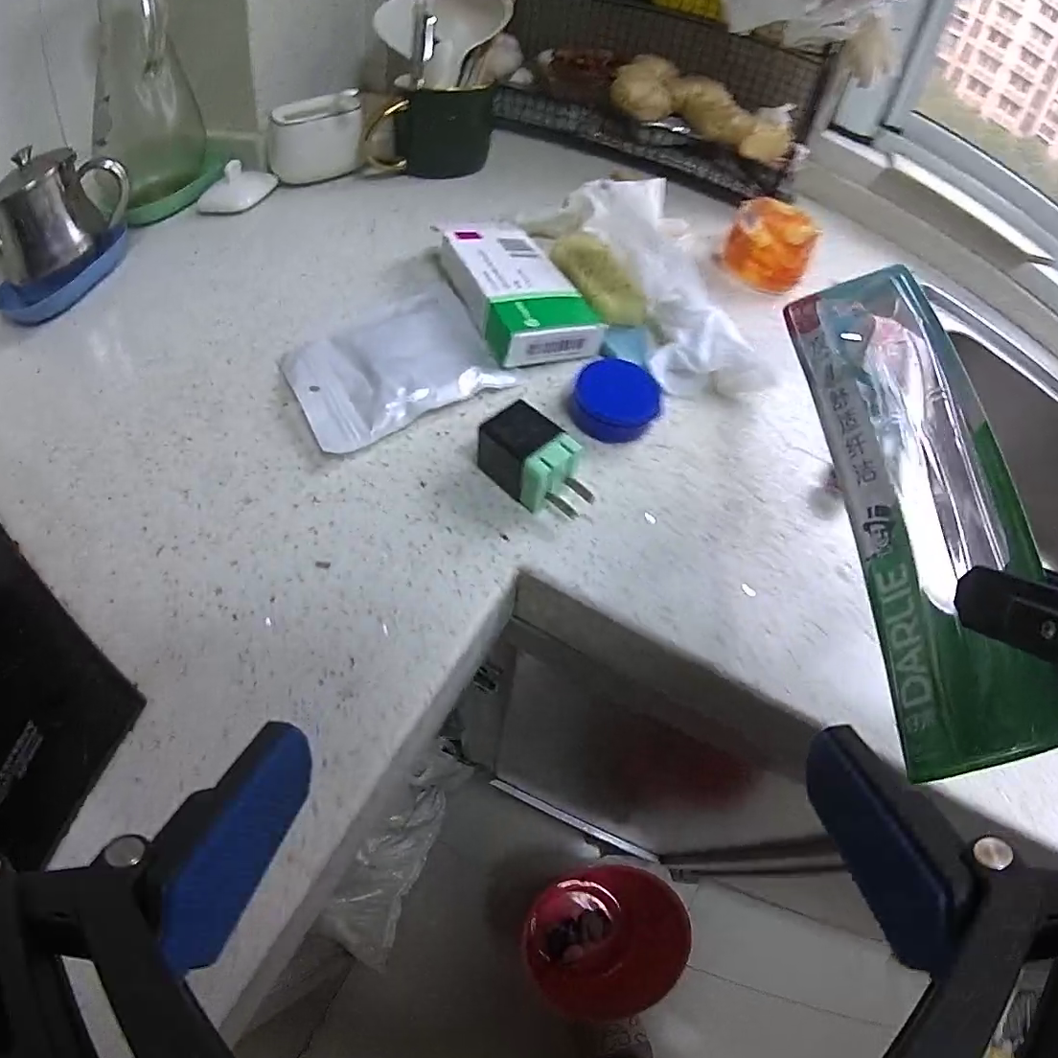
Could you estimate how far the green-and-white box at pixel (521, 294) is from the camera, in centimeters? 28.3 centimeters
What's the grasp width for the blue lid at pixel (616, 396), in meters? 0.043 meters
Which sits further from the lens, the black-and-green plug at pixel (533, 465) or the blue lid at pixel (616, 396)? the blue lid
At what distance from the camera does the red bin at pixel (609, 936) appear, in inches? 28.9 inches
